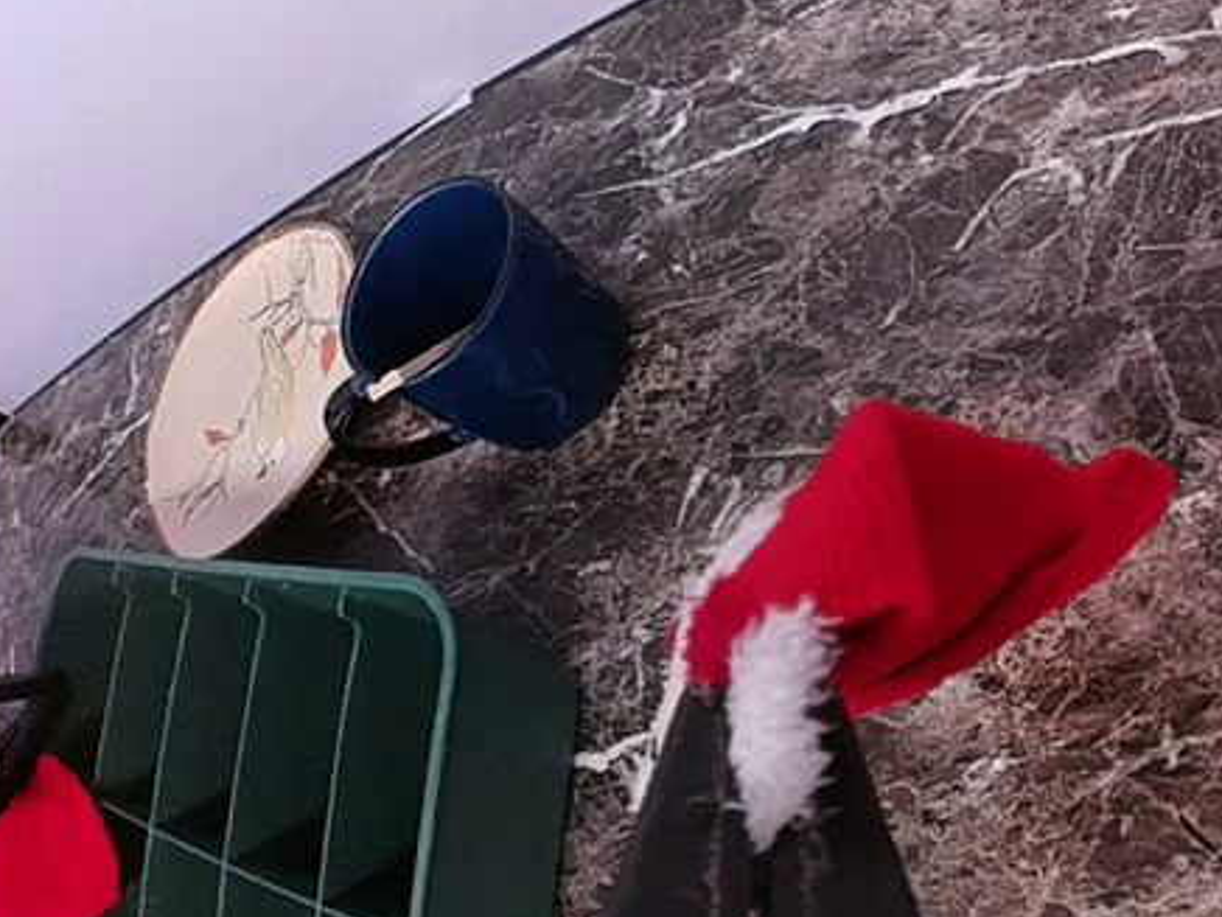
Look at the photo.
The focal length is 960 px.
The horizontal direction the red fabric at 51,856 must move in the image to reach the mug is right.
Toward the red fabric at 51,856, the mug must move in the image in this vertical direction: down.
